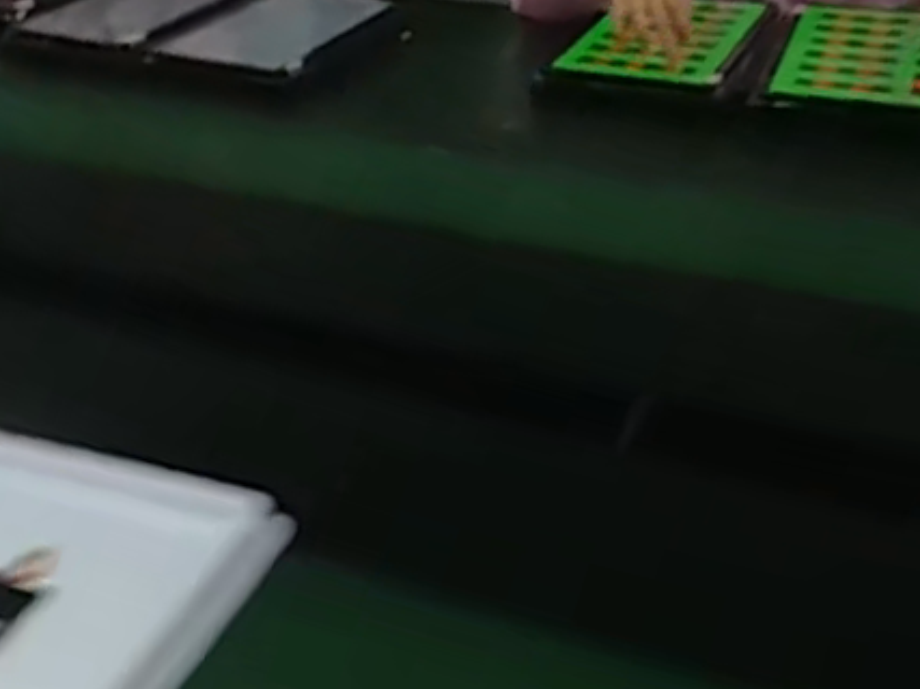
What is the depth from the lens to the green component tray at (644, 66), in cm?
118.4
